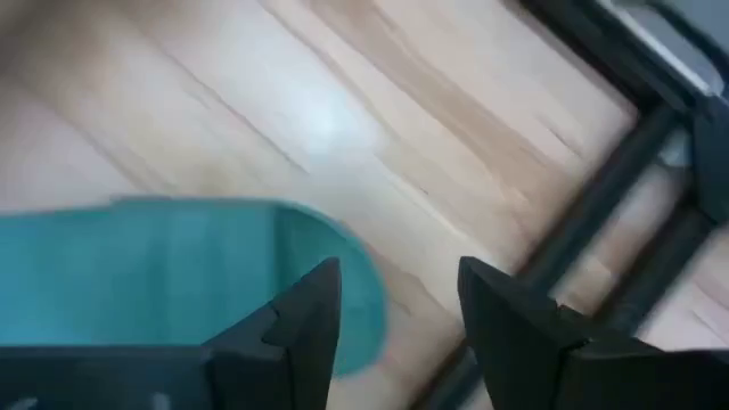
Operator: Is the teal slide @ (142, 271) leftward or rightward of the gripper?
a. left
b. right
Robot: a
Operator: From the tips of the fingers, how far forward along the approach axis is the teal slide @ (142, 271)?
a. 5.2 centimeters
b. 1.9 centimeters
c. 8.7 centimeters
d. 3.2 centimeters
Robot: c
